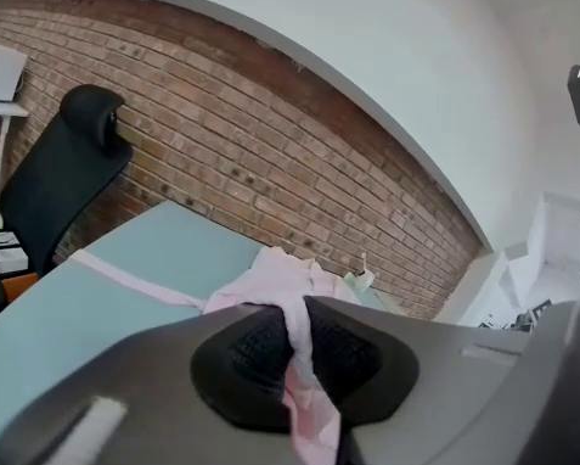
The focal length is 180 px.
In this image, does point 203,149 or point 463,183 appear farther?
point 463,183

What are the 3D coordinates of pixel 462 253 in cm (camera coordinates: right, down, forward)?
(133.4, 20.7, 111.7)

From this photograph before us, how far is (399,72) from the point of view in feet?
1.488

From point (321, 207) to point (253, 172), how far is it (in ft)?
1.010

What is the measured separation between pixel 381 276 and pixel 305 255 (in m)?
0.491

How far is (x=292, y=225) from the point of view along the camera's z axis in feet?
2.453

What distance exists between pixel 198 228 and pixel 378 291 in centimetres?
95.5

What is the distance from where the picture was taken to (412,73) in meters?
0.458

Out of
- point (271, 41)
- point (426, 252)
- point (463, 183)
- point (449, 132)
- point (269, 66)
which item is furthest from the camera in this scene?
point (426, 252)

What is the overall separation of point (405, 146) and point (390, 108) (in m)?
0.222

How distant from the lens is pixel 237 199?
0.667m

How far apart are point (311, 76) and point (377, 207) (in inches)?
24.84

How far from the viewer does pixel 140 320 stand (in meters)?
0.226

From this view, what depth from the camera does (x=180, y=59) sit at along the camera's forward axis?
0.432m

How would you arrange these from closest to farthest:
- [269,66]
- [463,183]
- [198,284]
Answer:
[198,284] → [269,66] → [463,183]

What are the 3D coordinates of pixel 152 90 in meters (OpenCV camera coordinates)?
(-0.509, -0.497, 0.457)

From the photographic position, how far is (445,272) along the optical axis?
113.1 centimetres

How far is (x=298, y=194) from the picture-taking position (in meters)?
0.704

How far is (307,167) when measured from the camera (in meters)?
0.672

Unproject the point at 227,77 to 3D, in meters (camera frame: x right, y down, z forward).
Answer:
(-0.226, -0.542, 0.497)

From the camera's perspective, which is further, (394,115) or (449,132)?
(449,132)

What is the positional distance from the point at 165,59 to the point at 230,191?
577mm
